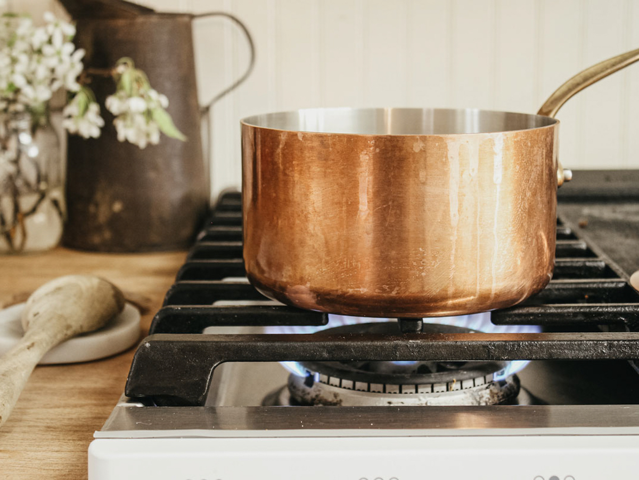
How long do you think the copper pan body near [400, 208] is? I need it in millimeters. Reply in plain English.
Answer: The real-world length of the copper pan body near [400, 208] comes to approximately 165 millimeters.
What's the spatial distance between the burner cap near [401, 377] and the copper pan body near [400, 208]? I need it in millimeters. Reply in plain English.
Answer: In the real scene, the burner cap near [401, 377] and the copper pan body near [400, 208] are separated by 104 millimeters, point to point.
